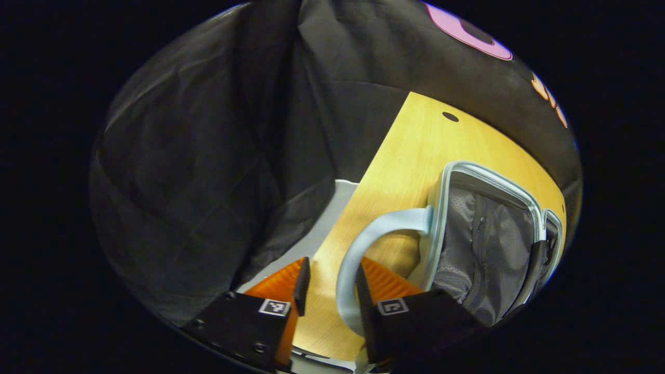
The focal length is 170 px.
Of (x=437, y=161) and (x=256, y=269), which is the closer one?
(x=437, y=161)

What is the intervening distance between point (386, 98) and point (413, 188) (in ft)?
1.58

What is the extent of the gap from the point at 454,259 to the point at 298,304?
0.16 metres

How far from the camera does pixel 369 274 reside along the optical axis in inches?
4.10

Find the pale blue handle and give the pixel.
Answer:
[363,244]

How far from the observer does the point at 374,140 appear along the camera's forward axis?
2.308ft

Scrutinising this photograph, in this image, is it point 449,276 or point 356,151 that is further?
point 356,151

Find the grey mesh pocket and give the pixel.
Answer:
(482, 244)

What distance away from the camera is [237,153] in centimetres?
41.0

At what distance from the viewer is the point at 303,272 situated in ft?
0.35

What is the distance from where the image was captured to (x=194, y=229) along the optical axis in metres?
0.35

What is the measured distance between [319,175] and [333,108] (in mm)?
395

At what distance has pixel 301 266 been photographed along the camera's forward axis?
0.389 ft

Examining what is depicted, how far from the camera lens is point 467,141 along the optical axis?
0.30 metres

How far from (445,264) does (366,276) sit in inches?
3.81

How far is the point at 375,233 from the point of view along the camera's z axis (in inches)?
5.60

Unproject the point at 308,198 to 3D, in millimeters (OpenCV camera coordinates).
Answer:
(-132, 43, 896)

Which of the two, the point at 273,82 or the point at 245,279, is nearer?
the point at 273,82

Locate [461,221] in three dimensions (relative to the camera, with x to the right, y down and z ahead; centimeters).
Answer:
(15.9, 4.2, 15.6)
